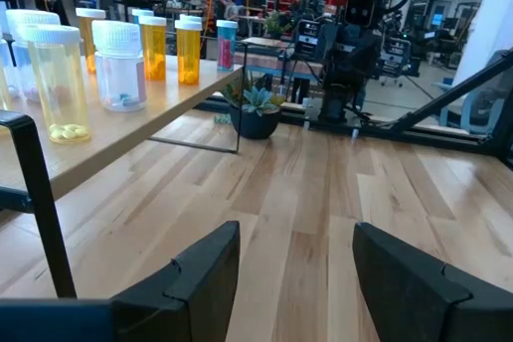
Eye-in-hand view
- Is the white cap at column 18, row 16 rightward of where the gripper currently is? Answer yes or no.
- no
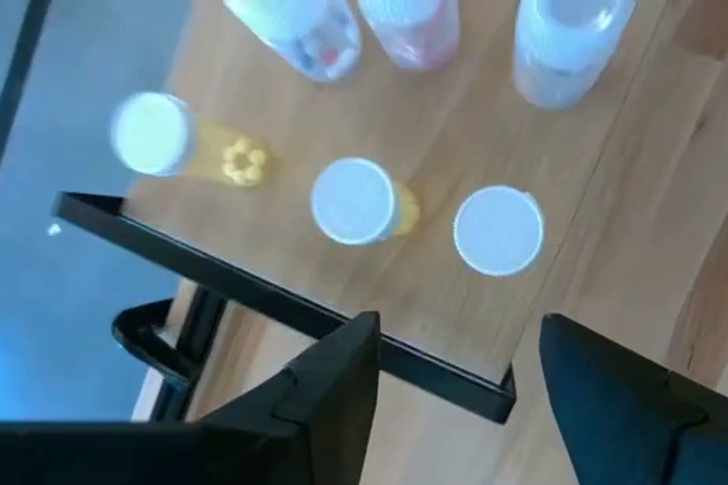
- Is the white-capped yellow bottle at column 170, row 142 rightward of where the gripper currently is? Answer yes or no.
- no
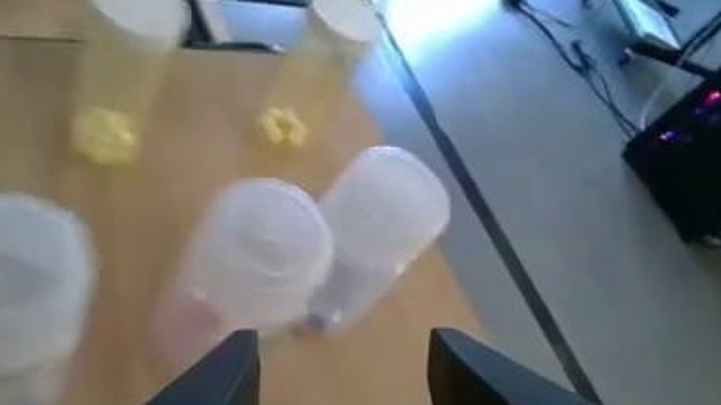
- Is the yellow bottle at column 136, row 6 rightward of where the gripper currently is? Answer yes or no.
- no
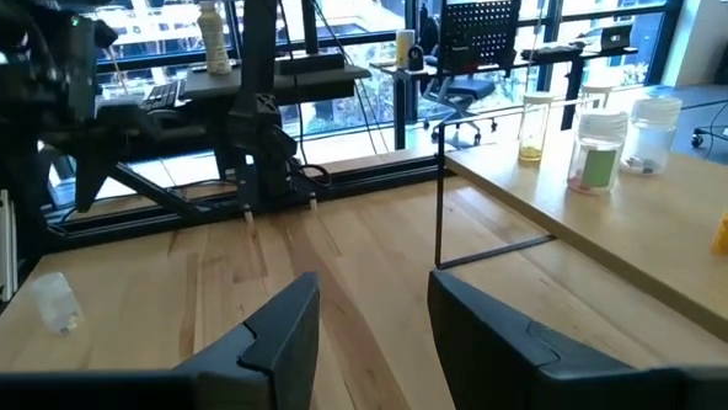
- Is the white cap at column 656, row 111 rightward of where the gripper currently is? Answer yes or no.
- yes
